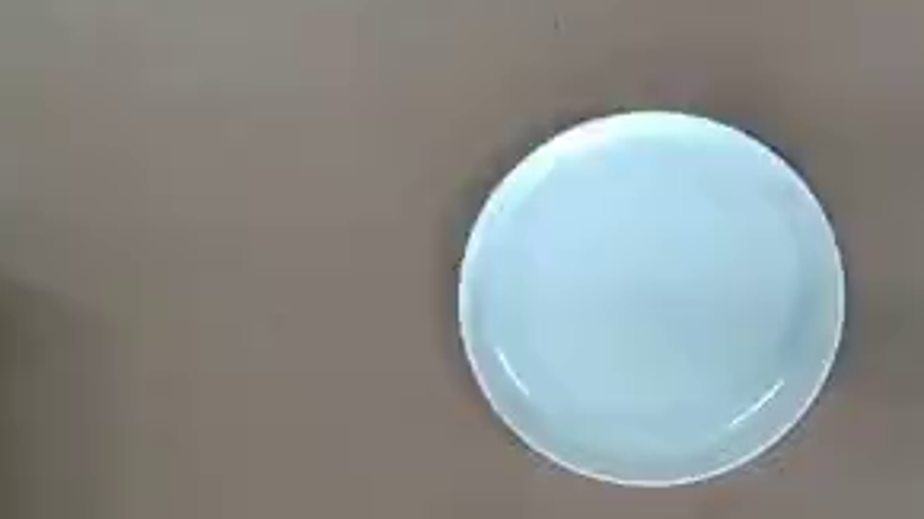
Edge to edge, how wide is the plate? 18.4 cm
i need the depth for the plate 60.4 cm
